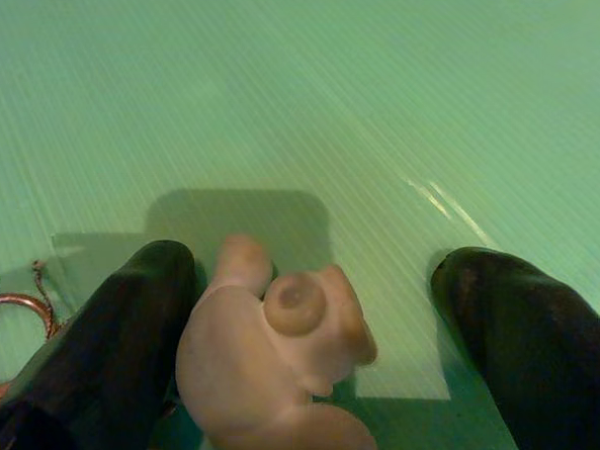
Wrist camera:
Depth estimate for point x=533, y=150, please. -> 0.121 meters
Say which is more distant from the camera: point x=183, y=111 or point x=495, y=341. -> Point x=183, y=111
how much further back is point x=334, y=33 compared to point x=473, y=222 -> 0.025 meters
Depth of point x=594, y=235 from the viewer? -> 0.112 meters
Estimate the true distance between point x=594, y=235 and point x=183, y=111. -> 0.123 meters
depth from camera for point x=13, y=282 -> 0.105 meters
